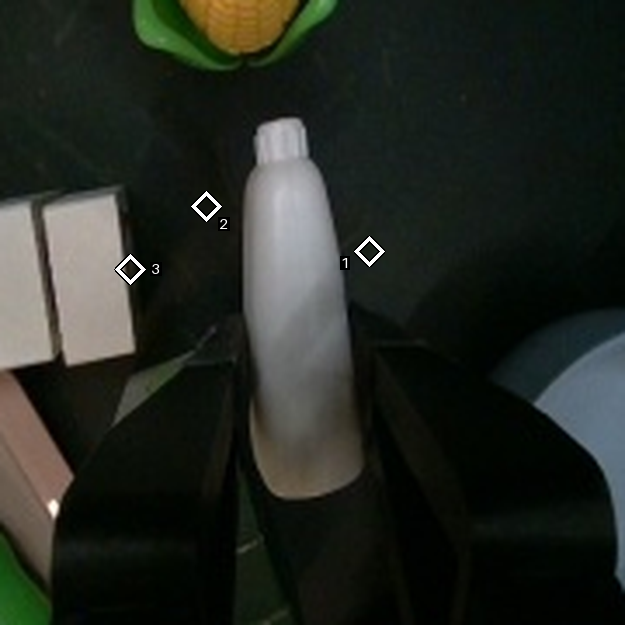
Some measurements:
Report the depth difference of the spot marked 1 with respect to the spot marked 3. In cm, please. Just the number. 3.0
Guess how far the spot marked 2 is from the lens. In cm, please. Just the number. 20.1
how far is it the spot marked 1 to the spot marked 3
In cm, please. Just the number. 9.1
